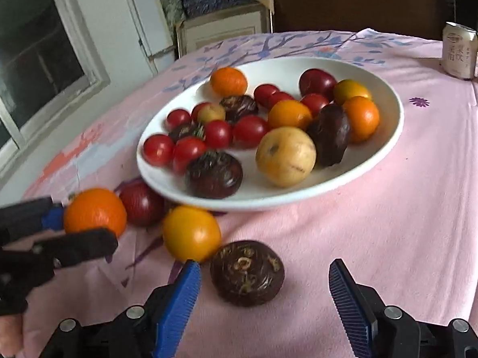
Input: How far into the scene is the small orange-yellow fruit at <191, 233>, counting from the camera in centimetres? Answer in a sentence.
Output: It's roughly 14.3 cm from the lens.
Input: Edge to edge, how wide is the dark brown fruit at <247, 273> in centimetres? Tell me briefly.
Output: Approximately 4.1 cm.
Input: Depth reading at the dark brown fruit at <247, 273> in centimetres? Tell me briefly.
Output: 12.8 cm or so.
